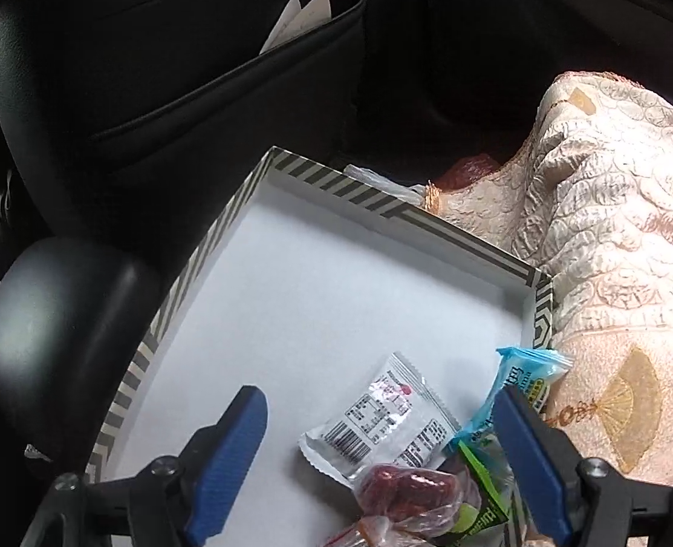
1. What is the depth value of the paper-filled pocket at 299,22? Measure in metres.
Depth: 0.268m.
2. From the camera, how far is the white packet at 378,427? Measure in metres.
Looks like 0.171m.
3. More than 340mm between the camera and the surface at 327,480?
no
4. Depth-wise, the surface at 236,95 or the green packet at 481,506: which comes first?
The closer one is the green packet at 481,506.
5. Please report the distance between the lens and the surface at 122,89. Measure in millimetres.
170mm or so.
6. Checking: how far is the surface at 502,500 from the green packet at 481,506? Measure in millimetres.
15mm
